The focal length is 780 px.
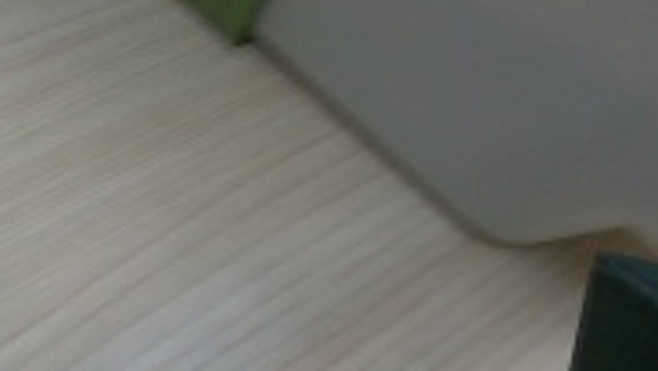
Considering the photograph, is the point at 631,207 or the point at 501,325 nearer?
the point at 631,207

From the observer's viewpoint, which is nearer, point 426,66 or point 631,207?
point 631,207

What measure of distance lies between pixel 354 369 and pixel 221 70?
10.4 cm

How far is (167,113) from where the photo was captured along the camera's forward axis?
0.22m

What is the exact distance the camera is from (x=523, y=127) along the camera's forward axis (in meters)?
0.17

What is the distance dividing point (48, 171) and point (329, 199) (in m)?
0.08

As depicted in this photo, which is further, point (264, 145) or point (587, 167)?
point (264, 145)

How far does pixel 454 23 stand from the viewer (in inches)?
6.85

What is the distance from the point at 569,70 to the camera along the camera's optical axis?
0.16 meters

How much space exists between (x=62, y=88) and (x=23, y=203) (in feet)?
0.14

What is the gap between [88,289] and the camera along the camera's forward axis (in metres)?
0.18

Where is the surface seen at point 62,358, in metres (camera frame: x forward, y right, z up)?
(0.172, -0.062, -0.040)

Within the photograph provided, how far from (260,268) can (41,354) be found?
0.188ft

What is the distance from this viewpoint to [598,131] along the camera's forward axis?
158 millimetres

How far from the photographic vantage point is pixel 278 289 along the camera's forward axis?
0.19 metres

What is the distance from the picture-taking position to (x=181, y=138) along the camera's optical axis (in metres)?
0.22

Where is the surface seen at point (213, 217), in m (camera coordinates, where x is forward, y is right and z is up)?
(0.202, -0.030, -0.008)

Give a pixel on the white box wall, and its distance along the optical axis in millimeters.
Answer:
(555,23), 154 millimeters
